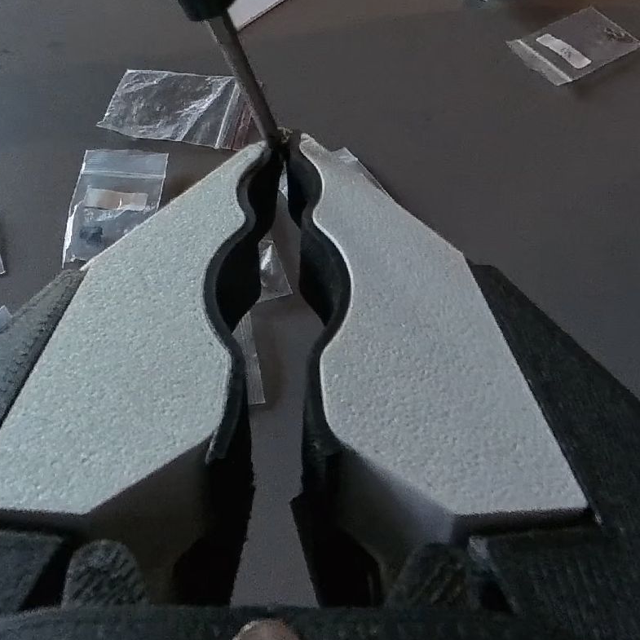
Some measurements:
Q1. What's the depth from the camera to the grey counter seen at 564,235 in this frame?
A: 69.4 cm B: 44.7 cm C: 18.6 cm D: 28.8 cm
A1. D

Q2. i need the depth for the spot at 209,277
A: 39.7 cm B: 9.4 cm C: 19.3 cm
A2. B

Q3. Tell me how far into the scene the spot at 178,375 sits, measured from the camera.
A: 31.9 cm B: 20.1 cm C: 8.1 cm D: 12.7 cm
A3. C

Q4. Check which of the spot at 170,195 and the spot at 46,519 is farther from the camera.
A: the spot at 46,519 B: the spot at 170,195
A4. B

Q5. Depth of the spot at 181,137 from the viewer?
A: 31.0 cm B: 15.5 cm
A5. A

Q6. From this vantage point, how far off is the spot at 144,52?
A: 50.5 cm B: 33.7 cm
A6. B

